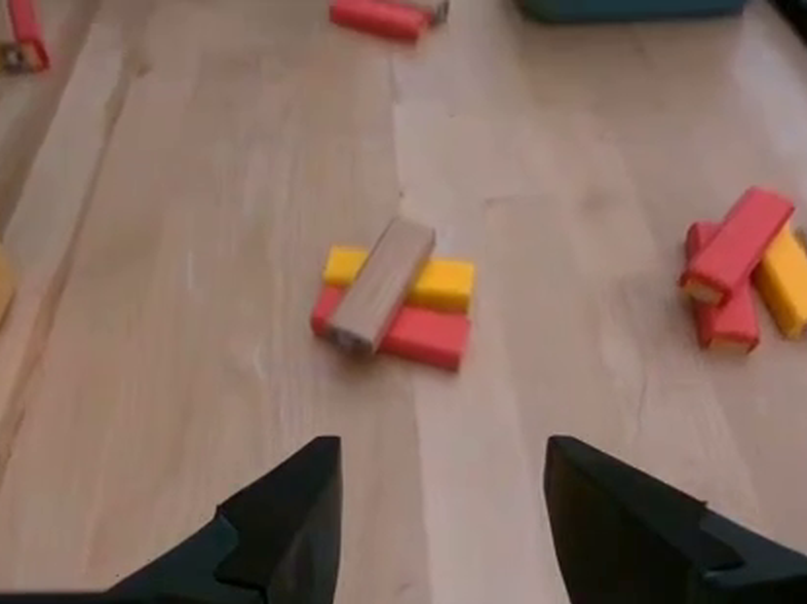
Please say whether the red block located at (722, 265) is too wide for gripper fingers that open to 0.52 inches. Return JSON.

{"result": true}

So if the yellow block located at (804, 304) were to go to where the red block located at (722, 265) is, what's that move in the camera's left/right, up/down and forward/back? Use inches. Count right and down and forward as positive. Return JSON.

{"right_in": -1.6, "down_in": -0.7, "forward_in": -0.1}

